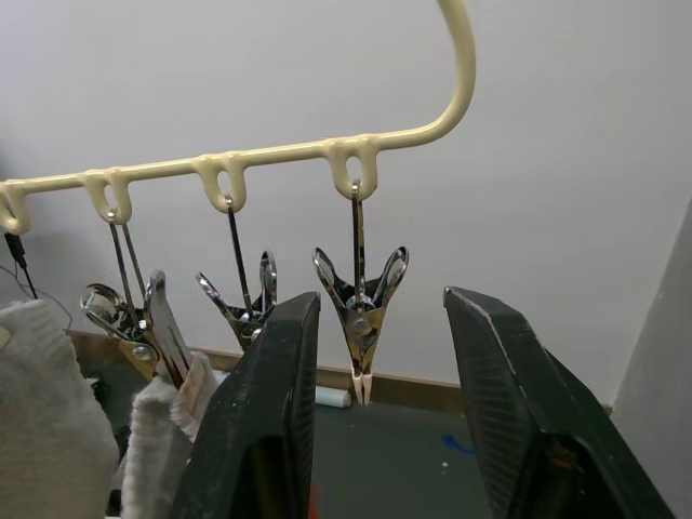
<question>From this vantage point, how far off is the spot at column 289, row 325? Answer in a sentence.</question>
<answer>Measured from the camera, the spot at column 289, row 325 is 8.0 centimetres away.</answer>
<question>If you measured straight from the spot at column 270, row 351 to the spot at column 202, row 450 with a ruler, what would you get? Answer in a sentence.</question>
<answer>A string stretched from the spot at column 270, row 351 to the spot at column 202, row 450 would measure 1.9 centimetres.</answer>
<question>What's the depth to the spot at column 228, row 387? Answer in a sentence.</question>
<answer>In this image, the depth of the spot at column 228, row 387 is roughly 6.9 centimetres.</answer>
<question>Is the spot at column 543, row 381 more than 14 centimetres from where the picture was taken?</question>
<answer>No</answer>
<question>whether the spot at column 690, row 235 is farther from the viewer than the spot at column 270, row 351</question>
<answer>Yes</answer>
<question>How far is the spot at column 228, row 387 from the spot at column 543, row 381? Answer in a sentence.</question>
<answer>The 3D distance between the spot at column 228, row 387 and the spot at column 543, row 381 comes to 5.0 centimetres.</answer>
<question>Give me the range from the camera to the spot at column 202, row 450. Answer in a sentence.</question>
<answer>As far as I can tell, the spot at column 202, row 450 is 6.1 centimetres from the camera.</answer>
